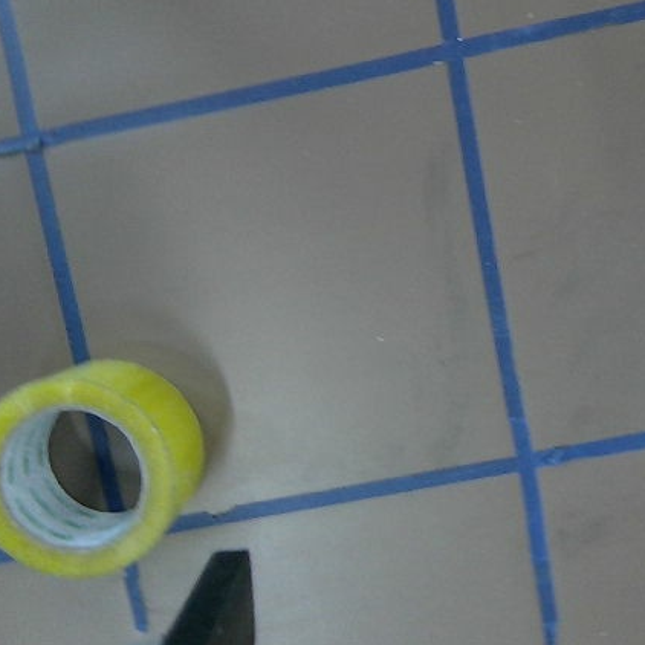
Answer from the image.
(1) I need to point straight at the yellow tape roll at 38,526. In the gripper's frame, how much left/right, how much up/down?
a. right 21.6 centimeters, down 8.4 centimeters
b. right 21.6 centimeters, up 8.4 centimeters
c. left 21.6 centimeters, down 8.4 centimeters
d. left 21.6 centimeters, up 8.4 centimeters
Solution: c. left 21.6 centimeters, down 8.4 centimeters
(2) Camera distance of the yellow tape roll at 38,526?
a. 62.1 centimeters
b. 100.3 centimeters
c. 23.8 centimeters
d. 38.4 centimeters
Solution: d. 38.4 centimeters
